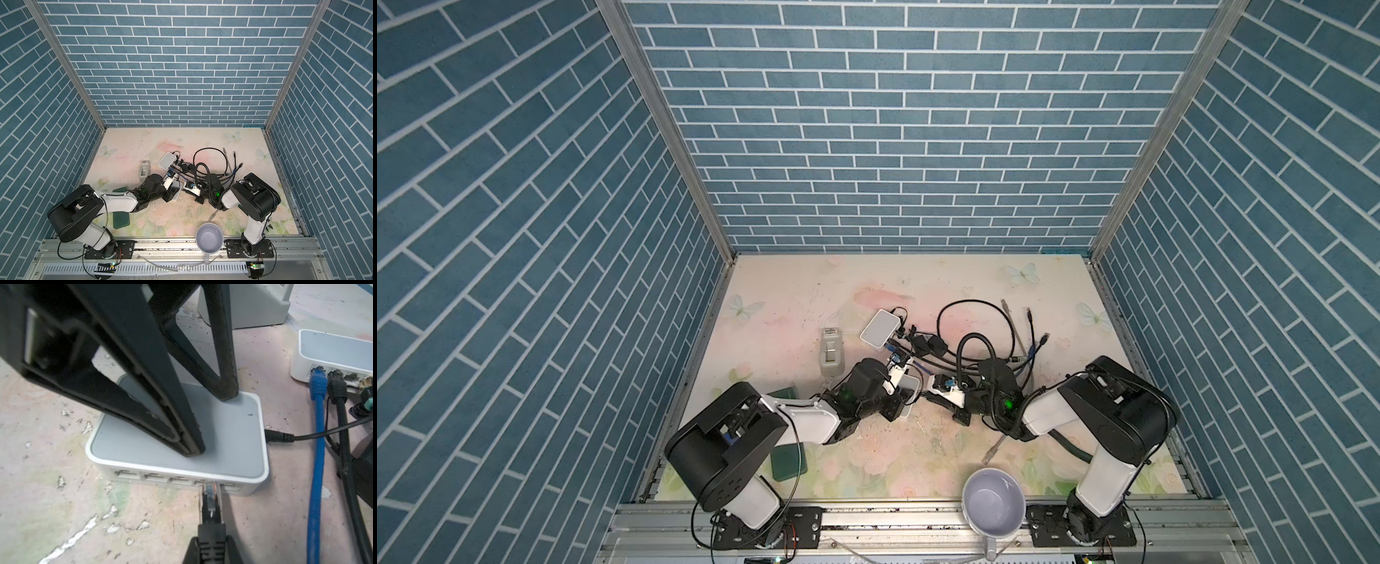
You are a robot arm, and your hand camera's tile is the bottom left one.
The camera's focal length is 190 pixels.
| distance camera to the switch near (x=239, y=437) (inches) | 4.6 |
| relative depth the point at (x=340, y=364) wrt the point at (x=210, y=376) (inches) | 1.5 |
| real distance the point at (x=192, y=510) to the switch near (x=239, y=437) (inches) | 2.0 |
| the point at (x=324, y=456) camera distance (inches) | 5.0 |
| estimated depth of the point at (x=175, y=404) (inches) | 2.9 |
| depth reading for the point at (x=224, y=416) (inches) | 5.0 |
